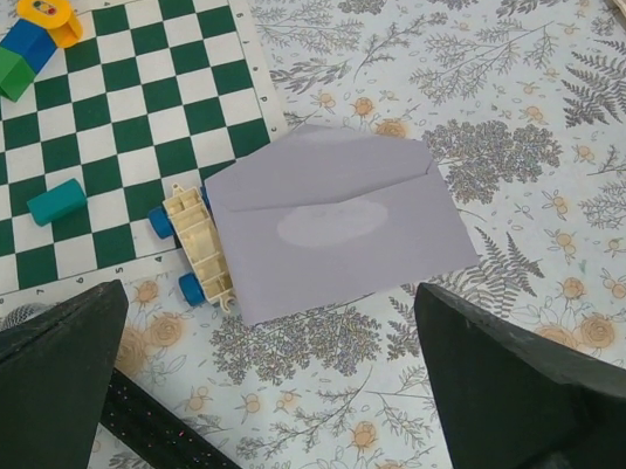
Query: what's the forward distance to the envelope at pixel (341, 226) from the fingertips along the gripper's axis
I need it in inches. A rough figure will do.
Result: 8 in
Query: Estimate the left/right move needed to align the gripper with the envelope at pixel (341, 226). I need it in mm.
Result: Right: 59 mm
